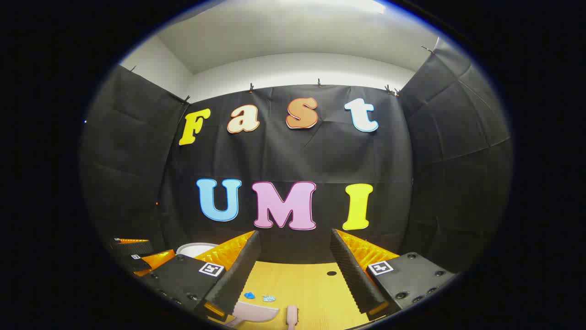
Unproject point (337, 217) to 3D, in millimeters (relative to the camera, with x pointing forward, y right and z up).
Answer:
(850, 272, -344)

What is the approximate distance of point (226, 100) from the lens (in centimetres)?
104.5

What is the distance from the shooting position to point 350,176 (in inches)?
34.96

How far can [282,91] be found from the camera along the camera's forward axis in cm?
101.5

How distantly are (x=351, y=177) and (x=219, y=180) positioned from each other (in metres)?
0.891

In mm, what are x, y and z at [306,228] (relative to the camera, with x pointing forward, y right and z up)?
(847, 76, -420)

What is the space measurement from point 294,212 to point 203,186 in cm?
69.4

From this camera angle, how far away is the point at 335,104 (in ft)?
3.215

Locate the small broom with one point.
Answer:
(291, 315)

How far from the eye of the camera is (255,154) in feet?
3.086

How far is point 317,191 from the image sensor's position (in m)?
0.877

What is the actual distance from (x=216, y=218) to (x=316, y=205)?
0.706 metres

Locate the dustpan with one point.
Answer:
[256, 312]

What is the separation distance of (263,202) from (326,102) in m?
0.918

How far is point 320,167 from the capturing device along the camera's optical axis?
90.2 centimetres

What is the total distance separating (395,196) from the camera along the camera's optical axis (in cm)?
84.5
